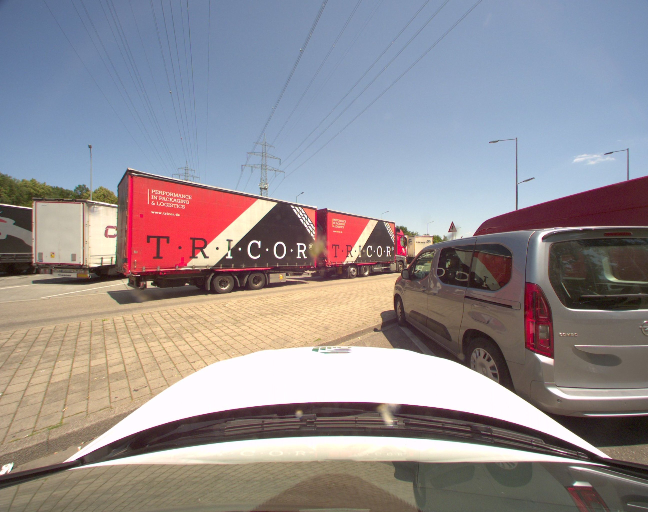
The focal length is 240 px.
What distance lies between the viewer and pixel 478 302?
2572 millimetres

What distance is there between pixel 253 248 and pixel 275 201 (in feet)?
7.73

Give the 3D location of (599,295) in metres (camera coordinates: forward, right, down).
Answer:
(2.02, 2.25, 0.33)

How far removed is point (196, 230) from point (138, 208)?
173cm

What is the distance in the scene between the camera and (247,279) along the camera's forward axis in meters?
10.2

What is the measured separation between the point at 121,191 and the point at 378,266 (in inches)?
563

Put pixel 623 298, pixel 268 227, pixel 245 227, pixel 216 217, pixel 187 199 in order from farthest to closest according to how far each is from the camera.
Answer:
pixel 268 227 > pixel 245 227 > pixel 216 217 > pixel 187 199 > pixel 623 298

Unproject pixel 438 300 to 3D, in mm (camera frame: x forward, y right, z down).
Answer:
(3416, 1555, 633)

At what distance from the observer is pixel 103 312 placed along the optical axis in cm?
625

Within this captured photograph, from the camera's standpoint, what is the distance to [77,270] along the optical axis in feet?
38.7

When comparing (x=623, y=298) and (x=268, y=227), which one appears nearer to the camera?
(x=623, y=298)

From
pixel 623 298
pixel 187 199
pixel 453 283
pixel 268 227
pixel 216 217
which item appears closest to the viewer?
pixel 623 298

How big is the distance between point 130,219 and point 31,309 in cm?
359

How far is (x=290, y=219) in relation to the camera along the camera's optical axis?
11491 mm

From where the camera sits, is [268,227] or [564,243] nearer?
[564,243]

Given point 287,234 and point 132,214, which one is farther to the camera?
point 287,234

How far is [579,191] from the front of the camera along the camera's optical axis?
4.00 metres

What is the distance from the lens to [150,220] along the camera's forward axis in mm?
7632

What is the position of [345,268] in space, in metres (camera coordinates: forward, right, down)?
(14.63, 1.05, 0.85)

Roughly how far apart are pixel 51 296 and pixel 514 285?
14180 millimetres

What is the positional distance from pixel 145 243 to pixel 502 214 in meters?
10.1

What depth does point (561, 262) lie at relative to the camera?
229cm

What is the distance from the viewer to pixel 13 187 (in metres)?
72.4
